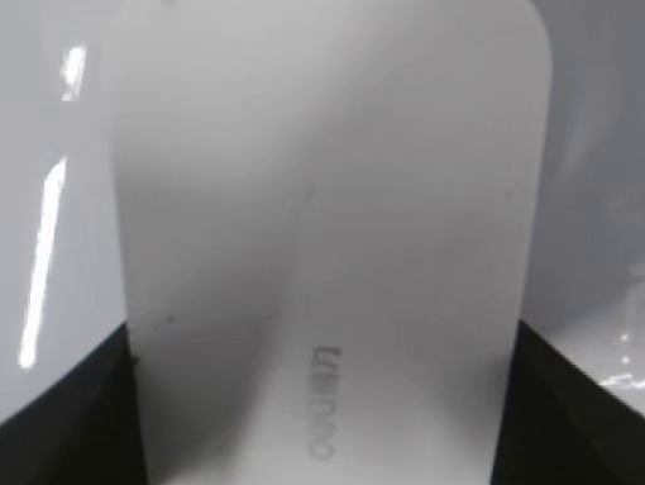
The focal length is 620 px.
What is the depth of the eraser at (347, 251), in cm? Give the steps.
Real size ≈ 6.2 cm
Opposite edges: (123, 251), (528, 251)
Apparent size = 528 − 123 = 405 px
Distance from the camera = focal length × real size ÷ apparent size = 620 × 6.2 ÷ 405 = 9.5 cm
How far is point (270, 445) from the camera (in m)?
0.105
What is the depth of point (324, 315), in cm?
9.8
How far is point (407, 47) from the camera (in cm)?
8.6
